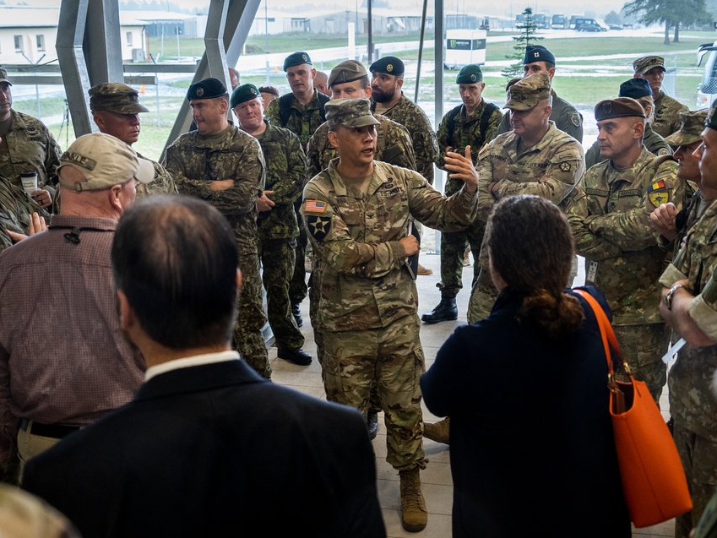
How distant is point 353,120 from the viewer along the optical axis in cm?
321

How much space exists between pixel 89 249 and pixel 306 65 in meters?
4.31

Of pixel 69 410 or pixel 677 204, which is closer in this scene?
pixel 69 410

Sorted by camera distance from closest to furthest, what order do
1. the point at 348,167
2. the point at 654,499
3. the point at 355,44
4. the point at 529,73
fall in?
the point at 654,499 → the point at 348,167 → the point at 529,73 → the point at 355,44

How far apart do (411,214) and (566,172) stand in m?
1.00

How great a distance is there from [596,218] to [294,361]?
8.09ft

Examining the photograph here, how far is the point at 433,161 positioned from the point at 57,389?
13.6ft

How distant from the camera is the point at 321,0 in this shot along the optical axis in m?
8.67

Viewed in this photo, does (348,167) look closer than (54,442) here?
No

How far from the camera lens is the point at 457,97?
8870mm

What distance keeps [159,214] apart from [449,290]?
4635mm

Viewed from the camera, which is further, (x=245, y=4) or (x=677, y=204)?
(x=245, y=4)

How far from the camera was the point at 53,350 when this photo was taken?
201cm

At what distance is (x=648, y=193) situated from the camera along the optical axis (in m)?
3.41

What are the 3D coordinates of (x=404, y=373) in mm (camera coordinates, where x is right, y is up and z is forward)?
(215, -484, 3367)

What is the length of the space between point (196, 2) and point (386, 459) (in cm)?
449

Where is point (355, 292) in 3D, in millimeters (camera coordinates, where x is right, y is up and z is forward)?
(-11, -107, 3292)

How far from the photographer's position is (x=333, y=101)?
11.4ft

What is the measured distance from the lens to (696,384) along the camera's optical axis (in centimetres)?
248

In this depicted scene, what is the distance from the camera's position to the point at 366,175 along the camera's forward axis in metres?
3.31

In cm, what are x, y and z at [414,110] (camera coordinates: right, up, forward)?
(44, 125, 572)

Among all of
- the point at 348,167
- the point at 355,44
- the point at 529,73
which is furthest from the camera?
the point at 355,44

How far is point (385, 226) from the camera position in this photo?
3.28 meters
